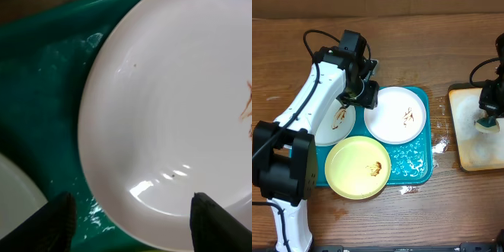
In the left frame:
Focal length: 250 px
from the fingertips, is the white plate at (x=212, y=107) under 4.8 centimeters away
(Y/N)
N

